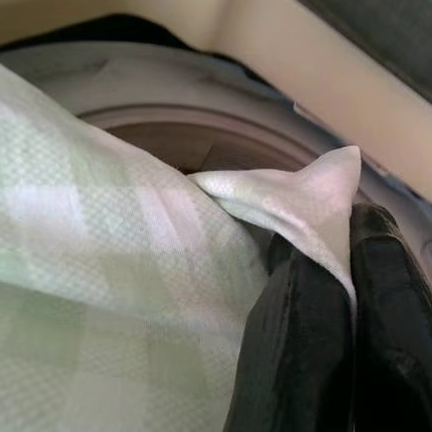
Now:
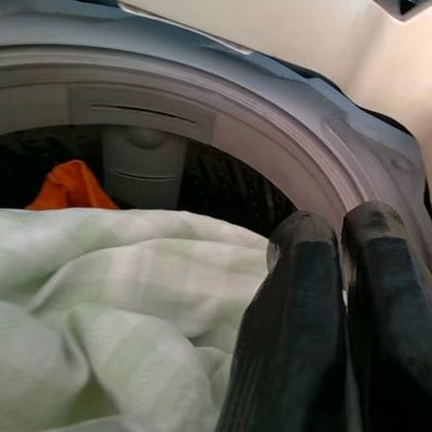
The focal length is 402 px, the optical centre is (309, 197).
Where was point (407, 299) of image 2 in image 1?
on the gripper
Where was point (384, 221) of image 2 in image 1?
on the gripper
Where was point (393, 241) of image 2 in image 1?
on the gripper
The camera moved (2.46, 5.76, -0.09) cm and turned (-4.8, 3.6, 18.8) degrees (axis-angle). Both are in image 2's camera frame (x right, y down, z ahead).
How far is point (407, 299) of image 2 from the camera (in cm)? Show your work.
Same point in image 1: it moves with the camera, so can't triangulate
Depth ≈ 6.0 cm
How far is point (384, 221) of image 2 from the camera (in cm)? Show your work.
Same point in image 1: it moves with the camera, so can't triangulate
Depth ≈ 8.1 cm
